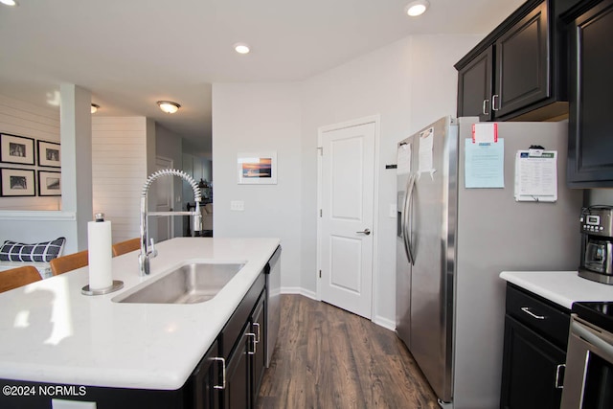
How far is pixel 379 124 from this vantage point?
108 inches

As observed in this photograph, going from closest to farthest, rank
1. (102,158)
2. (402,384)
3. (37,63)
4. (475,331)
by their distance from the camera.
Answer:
(475,331) < (402,384) < (37,63) < (102,158)

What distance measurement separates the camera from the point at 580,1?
1.37 metres

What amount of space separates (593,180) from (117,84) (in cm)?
476

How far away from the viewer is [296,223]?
140 inches

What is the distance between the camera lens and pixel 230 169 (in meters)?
3.59

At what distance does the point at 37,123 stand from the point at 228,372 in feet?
18.0

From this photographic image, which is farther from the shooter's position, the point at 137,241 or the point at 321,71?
the point at 321,71

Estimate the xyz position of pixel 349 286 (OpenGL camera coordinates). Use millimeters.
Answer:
(470, -908, -3043)

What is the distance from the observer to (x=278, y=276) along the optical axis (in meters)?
2.17

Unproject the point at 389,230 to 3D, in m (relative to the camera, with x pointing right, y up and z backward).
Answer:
(0.80, -0.25, -2.68)

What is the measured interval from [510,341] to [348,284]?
1727 mm

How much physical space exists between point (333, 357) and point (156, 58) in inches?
135

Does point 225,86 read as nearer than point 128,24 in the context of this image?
No

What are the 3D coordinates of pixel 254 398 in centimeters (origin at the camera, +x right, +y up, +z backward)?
(-27, -101, -144)

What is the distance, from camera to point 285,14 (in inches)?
87.4

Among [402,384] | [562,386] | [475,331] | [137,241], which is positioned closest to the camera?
[562,386]

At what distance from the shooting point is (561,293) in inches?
45.8

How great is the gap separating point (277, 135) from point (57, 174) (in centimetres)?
396

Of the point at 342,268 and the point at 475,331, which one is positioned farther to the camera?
the point at 342,268

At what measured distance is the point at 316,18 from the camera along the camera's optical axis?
2.26m

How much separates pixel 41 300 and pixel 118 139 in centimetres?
519

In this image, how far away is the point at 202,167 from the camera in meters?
11.5
